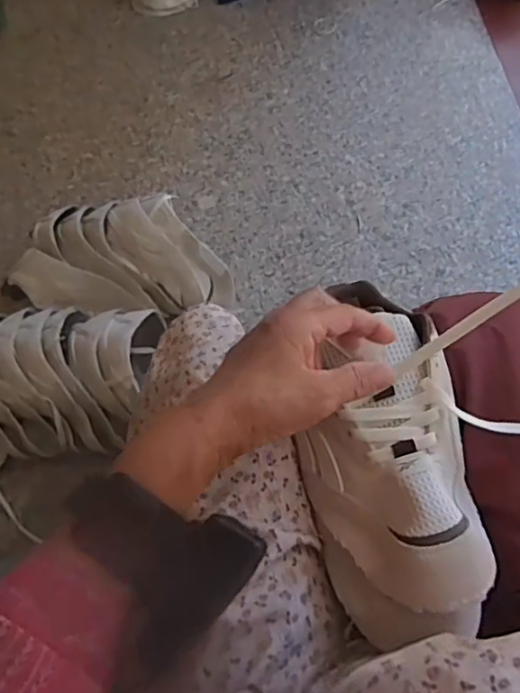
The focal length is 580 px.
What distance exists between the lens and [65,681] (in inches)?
10.75

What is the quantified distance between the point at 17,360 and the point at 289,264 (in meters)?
0.44

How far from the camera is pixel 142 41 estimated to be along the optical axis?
1262mm

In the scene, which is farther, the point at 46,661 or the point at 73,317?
the point at 73,317

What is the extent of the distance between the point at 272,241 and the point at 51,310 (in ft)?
1.24

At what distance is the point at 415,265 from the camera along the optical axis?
0.97m

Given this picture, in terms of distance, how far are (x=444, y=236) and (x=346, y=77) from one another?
443mm

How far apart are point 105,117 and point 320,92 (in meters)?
0.45

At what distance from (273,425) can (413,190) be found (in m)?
0.83

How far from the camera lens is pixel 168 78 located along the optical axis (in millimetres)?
1208

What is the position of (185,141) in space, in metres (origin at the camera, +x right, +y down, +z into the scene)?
(-0.149, -0.410, 1.125)

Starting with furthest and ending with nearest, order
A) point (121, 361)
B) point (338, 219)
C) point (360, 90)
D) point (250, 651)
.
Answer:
point (360, 90) → point (338, 219) → point (121, 361) → point (250, 651)

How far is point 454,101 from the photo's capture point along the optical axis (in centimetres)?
112.0

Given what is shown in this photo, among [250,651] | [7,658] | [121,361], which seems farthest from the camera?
[121,361]

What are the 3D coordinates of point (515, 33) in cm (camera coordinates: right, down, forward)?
(60.2, -73.4, 125.3)

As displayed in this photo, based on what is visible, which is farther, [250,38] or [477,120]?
[250,38]

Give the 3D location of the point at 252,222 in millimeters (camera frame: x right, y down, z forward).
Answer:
(-12, -227, 1029)

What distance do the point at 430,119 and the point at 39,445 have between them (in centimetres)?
90.9

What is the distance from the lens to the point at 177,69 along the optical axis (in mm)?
1218

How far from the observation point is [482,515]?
412mm

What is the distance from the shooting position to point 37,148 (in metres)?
1.15

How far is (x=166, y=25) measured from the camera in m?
1.28

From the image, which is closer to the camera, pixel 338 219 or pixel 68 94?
pixel 338 219
